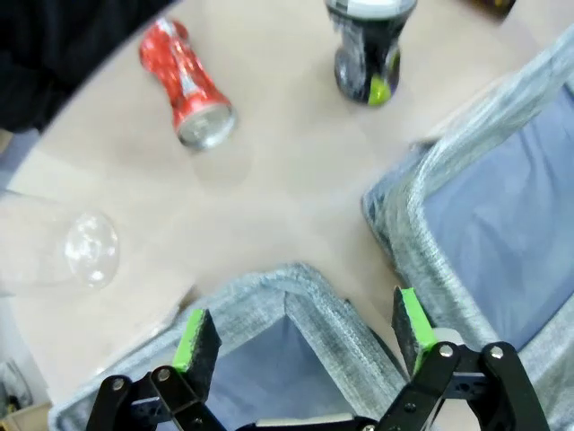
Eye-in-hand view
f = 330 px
3D distance between pixel x=87, y=209 and pixel x=357, y=180 (mm): 268
range to pixel x=130, y=273 (mm): 280
range to pixel x=178, y=97 (mm): 243
pixel x=318, y=334 to pixel x=91, y=202 straight line (mm): 257
d(pixel x=130, y=273, pixel x=302, y=358) (mm): 175
